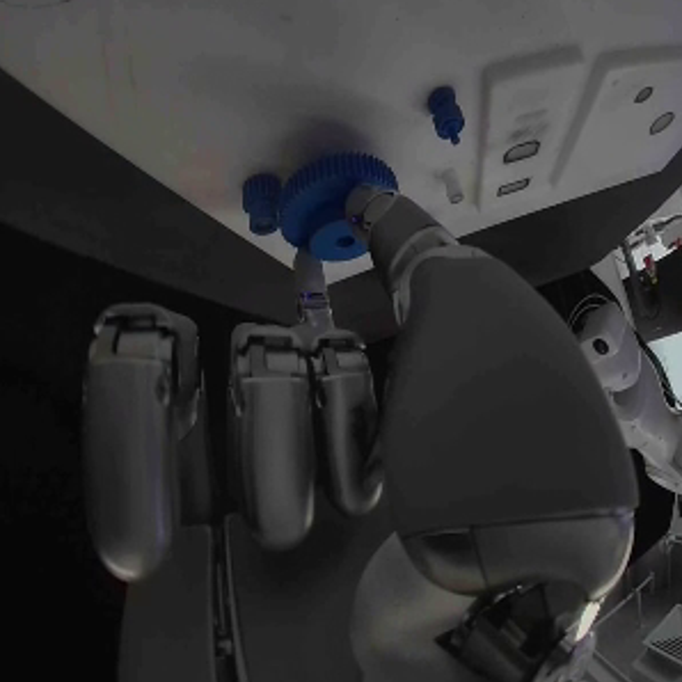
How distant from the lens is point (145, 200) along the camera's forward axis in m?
0.148

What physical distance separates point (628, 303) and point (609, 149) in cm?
171.2

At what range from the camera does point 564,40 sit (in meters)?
0.083

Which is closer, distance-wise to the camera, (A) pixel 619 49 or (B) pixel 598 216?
(A) pixel 619 49

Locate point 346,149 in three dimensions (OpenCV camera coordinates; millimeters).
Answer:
(2, -77, 143)

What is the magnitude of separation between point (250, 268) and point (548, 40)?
0.248 metres

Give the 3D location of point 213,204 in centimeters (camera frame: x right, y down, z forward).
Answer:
(-7.5, -6.1, 16.3)

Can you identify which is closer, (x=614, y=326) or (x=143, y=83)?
(x=143, y=83)

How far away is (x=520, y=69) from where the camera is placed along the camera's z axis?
9.8cm

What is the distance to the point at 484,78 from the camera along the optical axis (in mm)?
107

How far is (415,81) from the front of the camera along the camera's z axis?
108 millimetres

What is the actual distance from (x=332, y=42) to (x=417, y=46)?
3.3 cm

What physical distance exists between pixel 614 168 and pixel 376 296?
0.979 feet

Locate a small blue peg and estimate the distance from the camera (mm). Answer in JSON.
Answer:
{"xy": [445, 110], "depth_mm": 113}

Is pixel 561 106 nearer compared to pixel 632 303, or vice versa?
pixel 561 106

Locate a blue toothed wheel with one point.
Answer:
[328,211]

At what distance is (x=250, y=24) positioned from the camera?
7.7 centimetres

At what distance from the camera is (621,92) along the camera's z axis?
0.098 meters

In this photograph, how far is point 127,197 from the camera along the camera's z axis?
14.3cm
